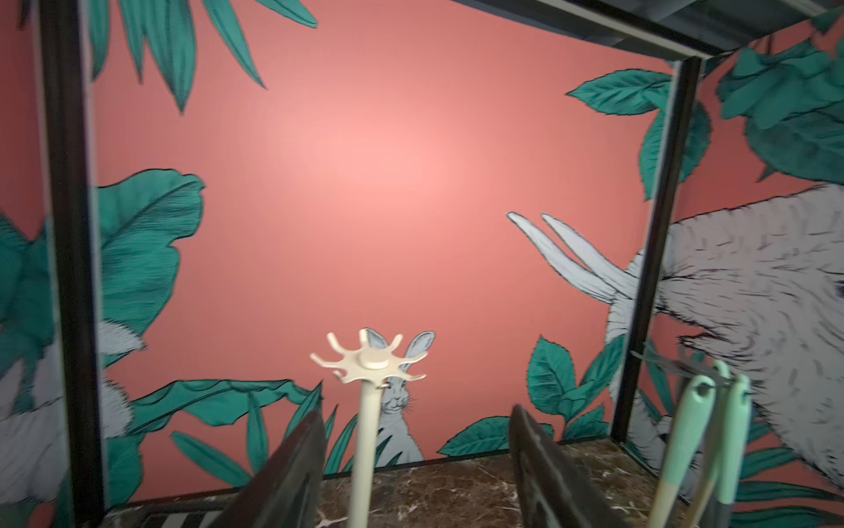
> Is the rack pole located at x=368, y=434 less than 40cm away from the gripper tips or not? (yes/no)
yes
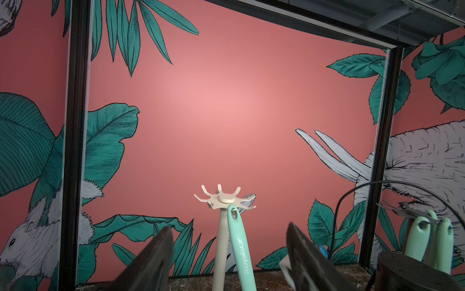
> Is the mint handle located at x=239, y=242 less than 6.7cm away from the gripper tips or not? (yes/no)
no
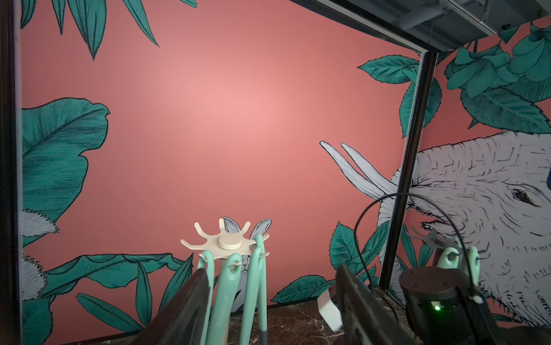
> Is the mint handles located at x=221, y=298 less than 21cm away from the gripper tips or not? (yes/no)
yes
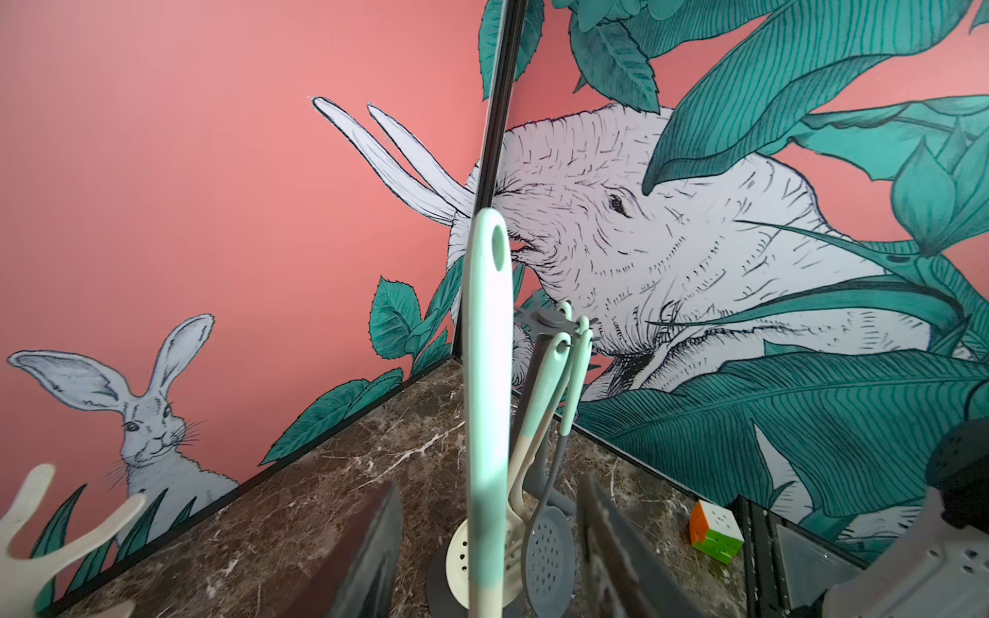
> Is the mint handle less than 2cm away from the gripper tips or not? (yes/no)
no
